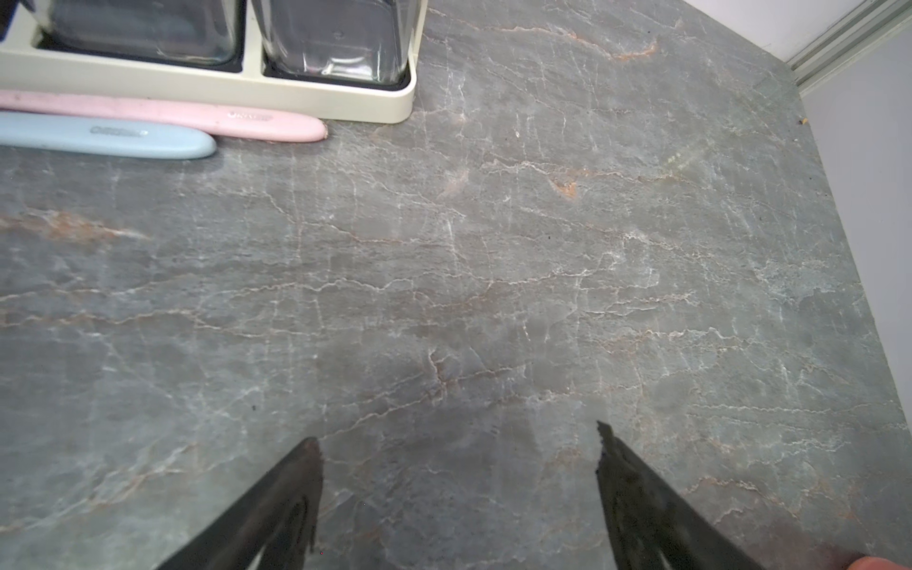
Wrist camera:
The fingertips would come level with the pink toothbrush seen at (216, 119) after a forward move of 10 centimeters.
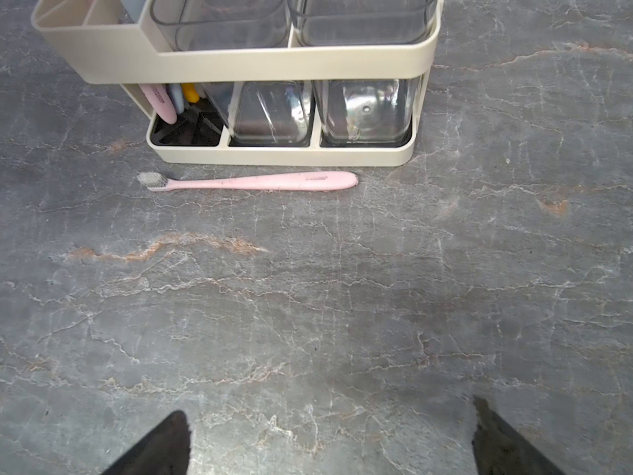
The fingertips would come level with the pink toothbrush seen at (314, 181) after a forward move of 18 centimeters.
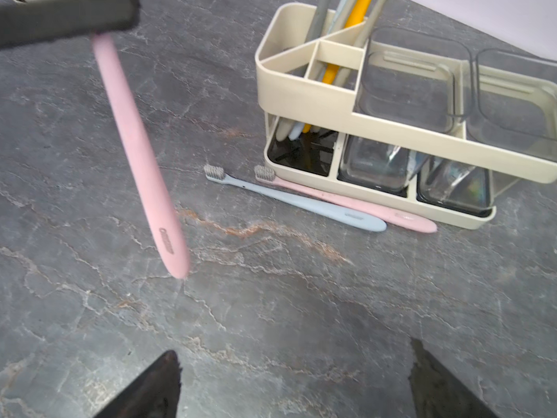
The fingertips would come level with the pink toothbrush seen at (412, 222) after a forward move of 16 centimeters.
